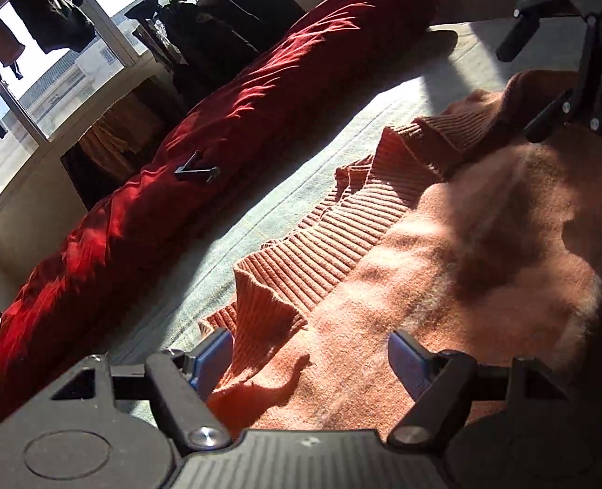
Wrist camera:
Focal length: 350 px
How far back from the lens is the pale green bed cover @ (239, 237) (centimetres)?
About 48.2 cm.
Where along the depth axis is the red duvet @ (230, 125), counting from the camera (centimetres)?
It's 62.3 cm away.
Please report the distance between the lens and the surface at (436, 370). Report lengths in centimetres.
Depth: 10.4 cm.
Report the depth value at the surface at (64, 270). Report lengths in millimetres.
Close to 638 mm.
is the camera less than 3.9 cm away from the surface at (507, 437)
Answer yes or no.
no
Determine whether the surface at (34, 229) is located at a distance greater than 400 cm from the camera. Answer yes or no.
no
